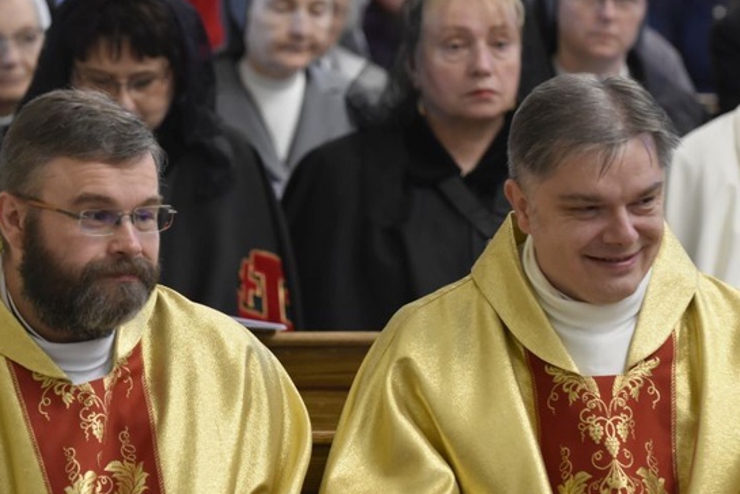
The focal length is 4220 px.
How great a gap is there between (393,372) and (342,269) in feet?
13.8

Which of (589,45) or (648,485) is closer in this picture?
(648,485)

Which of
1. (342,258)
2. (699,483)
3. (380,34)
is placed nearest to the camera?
(699,483)

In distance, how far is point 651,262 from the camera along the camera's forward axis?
30.3 feet

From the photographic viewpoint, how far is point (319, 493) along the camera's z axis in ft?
30.1

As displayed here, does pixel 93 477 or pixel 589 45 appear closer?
pixel 93 477

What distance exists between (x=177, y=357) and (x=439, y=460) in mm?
739

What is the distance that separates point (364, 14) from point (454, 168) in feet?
19.8

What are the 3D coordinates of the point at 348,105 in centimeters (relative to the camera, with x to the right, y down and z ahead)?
(-7, -48, 1435)

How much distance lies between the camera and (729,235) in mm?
13114

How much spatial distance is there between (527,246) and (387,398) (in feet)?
1.95

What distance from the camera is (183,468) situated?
919 cm

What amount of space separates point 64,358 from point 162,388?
0.23m

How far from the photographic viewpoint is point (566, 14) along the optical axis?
1539 centimetres

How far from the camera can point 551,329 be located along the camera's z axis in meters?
9.30

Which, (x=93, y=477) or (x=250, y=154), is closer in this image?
(x=93, y=477)

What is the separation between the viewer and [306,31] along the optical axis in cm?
1573

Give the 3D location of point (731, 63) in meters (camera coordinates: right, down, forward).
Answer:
(1.36, -0.69, 15.90)

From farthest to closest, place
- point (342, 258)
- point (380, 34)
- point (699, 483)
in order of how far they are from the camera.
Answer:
point (380, 34)
point (342, 258)
point (699, 483)

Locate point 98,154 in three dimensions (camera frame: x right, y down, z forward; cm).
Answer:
(-58, -20, 905)

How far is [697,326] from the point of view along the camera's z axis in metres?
9.47

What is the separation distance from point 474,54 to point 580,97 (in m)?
4.22

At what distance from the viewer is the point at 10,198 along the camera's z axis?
9.23 m
